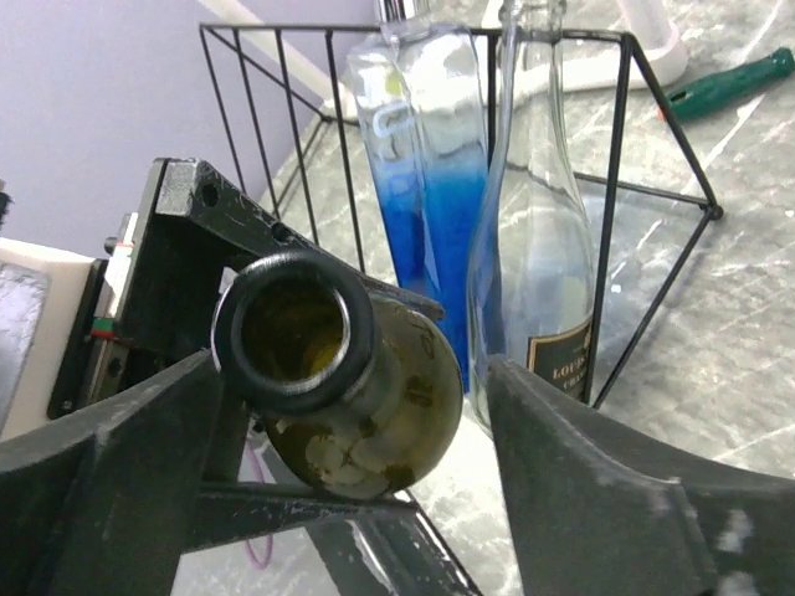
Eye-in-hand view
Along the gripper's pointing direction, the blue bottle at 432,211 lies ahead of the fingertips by 198 millimetres.
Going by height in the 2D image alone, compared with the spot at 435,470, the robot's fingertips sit higher.
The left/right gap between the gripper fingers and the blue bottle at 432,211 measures 46 millimetres right.
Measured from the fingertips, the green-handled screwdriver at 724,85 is 405 millimetres away.
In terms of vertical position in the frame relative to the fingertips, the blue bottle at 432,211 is further up.
